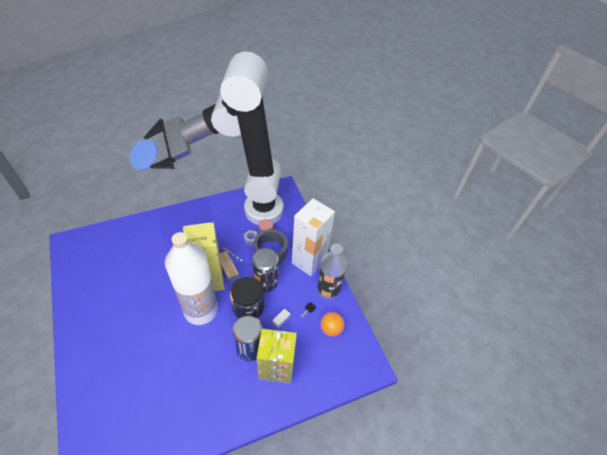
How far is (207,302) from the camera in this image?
3.279 feet

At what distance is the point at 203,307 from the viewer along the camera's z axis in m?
1.003

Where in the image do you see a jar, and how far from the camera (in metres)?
(247, 297), 1.013 metres

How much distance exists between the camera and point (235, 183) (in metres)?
2.534

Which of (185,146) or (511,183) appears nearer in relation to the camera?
(185,146)

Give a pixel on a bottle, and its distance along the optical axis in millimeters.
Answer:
(191,280), 896 millimeters

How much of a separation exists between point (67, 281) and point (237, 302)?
0.483 metres

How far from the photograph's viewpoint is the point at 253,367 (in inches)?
39.57

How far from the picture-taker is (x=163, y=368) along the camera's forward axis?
992 millimetres

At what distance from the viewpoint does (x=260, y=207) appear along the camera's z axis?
1.239 meters

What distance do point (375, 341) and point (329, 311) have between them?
139mm

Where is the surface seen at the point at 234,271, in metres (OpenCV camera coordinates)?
(-0.190, 0.119, 1.145)

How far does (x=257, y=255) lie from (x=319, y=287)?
187mm

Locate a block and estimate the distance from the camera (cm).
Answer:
(228, 266), 115.3 cm

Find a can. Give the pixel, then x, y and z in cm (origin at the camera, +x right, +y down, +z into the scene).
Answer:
[247,337], at (-12.3, 24.3, 92.2)

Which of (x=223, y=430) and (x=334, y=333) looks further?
(x=334, y=333)

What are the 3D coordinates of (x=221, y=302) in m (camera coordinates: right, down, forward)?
(-0.215, 0.199, 1.105)

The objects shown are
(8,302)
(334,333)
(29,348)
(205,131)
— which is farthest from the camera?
(8,302)

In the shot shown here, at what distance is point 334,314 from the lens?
3.431ft

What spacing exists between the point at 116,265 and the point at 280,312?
0.479 m

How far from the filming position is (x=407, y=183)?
2.609 meters
